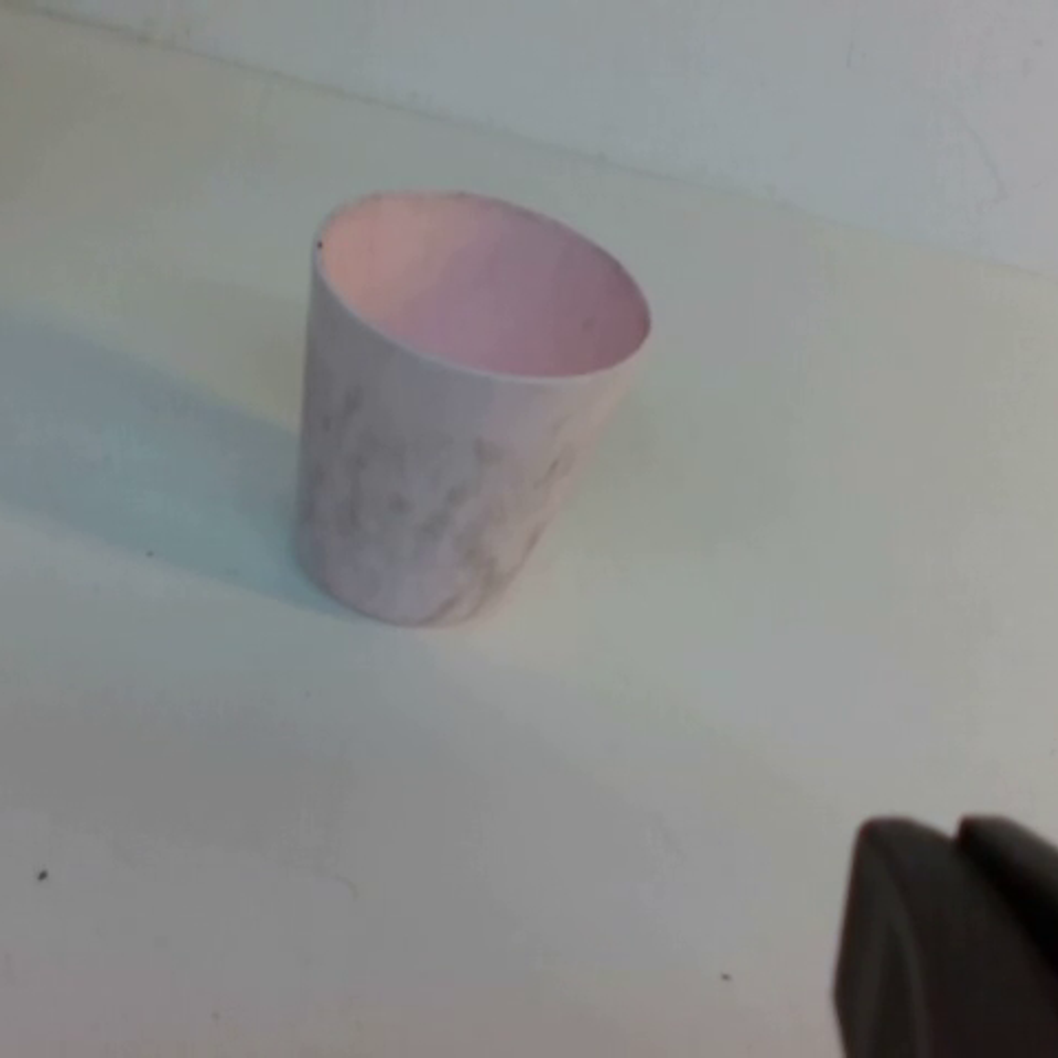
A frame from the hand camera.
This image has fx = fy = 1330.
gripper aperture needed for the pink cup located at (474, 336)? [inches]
Just about 2.7 inches.
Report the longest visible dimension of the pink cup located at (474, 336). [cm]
About 10.5 centimetres, I think.
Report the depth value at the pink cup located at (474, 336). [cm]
The camera is 34.4 centimetres from the pink cup located at (474, 336).
